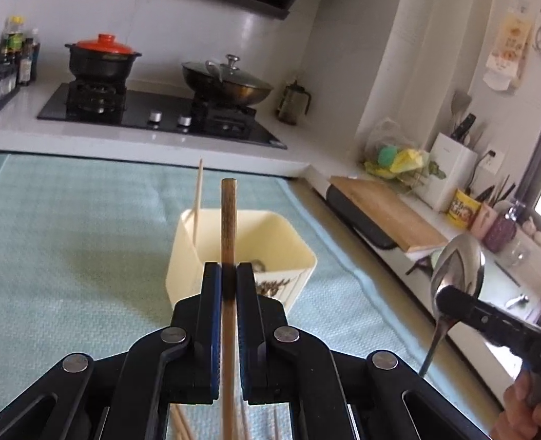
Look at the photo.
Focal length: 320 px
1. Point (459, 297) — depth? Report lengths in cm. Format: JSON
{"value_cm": 18.1}
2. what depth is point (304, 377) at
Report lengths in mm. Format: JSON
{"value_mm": 69}
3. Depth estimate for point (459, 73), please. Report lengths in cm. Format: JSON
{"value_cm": 91.8}
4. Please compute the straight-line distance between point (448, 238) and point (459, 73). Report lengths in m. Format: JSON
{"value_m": 0.597}
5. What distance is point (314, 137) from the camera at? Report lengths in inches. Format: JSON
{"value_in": 50.3}
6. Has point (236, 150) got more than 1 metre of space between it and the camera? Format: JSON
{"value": false}
